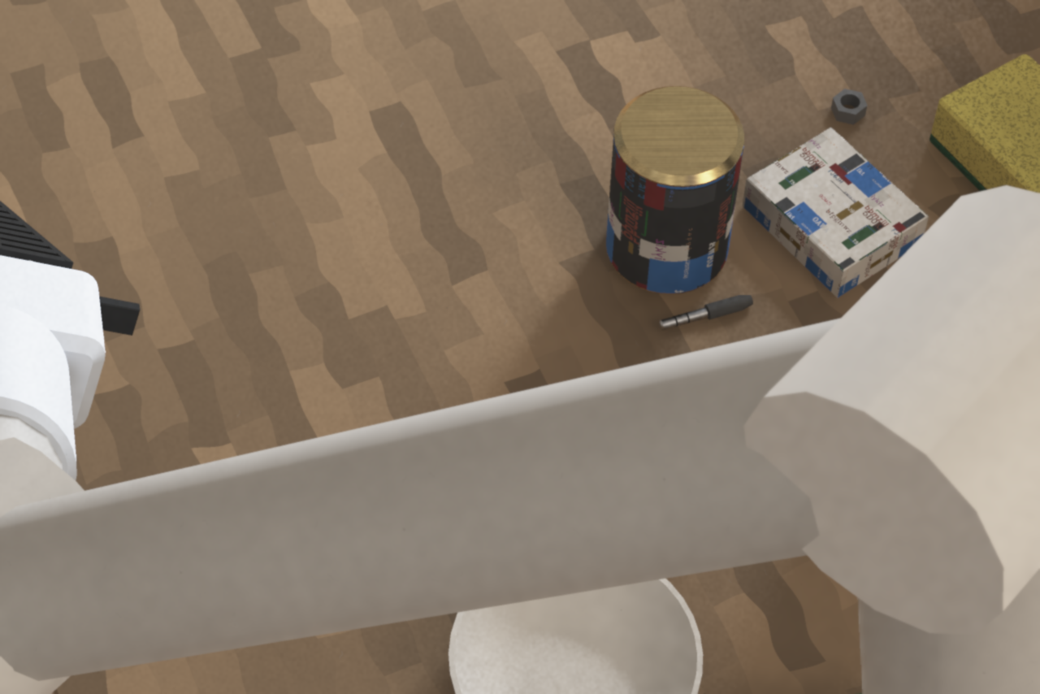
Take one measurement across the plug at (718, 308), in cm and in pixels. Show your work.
Actual span ~ 5.8 cm
Opposite edges: (659, 325), (751, 299)
Span in pixels = sqrt((751 - 659)**2 + (325 - 299)**2) = 96 px
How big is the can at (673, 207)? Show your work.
Actual span ~ 12.5 cm
Opposite edges: (667, 293), (682, 86)
Span in pixels = sqrt((682 - 667)**2 + (293 - 86)**2) = 208 px
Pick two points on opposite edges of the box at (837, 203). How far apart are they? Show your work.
Actual span ~ 7.4 cm
Opposite edges: (791, 252), (873, 166)
Span in pixels = sqrt((873 - 791)**2 + (252 - 166)**2) = 119 px
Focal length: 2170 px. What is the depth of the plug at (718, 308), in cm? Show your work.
Distance from the camera = focal length * actual span / span in pixels = 2170 * 5.8 / 96 = 131.1 cm
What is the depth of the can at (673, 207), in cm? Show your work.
Distance from the camera = focal length * actual span / span in pixels = 2170 * 12.5 / 208 = 130.4 cm
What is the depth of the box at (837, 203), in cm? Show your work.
Distance from the camera = focal length * actual span / span in pixels = 2170 * 7.4 / 119 = 134.9 cm
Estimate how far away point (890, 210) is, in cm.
130.1
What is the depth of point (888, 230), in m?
1.29
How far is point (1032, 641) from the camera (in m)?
0.55
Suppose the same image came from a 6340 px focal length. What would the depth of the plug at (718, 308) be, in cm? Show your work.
Distance from the camera = focal length * actual span / span in pixels = 6340 * 5.8 / 96 = 383.0 cm
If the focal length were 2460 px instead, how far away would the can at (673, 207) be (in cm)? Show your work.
Distance from the camera = focal length * actual span / span in pixels = 2460 * 12.5 / 208 = 147.8 cm
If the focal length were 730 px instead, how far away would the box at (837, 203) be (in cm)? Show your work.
Distance from the camera = focal length * actual span / span in pixels = 730 * 7.4 / 119 = 45.4 cm
